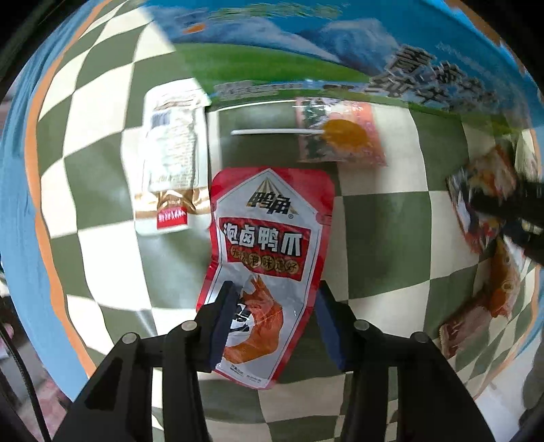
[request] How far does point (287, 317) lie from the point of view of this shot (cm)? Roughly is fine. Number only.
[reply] 12
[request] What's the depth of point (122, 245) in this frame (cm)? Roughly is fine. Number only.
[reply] 13
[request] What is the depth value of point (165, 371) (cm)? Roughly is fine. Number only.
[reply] 5
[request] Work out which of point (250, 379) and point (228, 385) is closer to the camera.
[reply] point (250, 379)
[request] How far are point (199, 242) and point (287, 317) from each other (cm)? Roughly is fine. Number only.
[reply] 7
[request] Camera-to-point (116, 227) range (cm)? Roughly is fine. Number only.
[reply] 13
